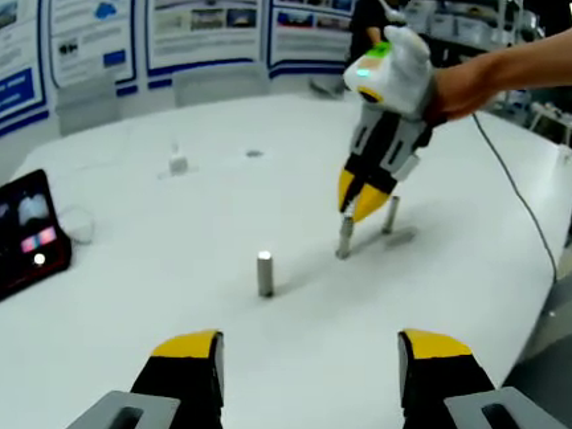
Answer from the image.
Point (375, 133) and point (122, 248): which of them is farther from the lens?
(A) point (122, 248)
(B) point (375, 133)
A
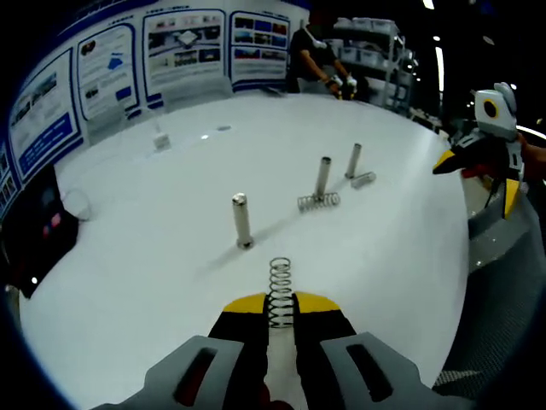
Point (277, 181) and point (310, 71): which of them is farther from the lens?
(A) point (277, 181)
(B) point (310, 71)
B
